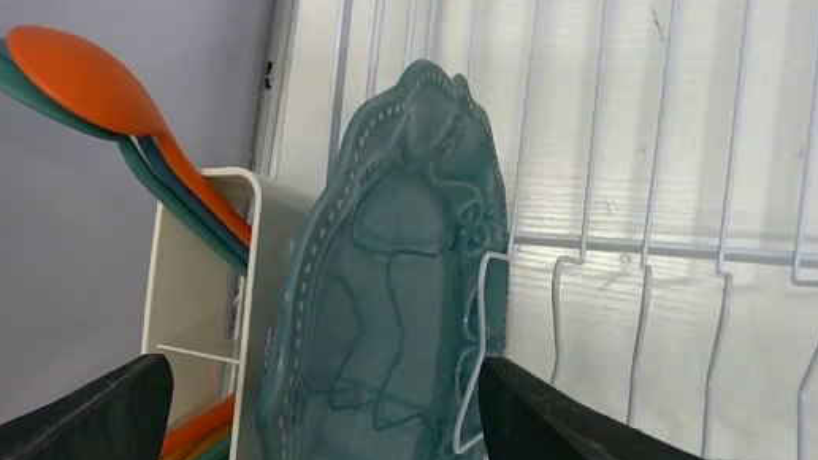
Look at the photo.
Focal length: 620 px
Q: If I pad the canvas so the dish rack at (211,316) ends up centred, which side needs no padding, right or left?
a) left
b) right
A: b
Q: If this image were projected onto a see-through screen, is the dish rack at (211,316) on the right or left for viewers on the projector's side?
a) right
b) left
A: b
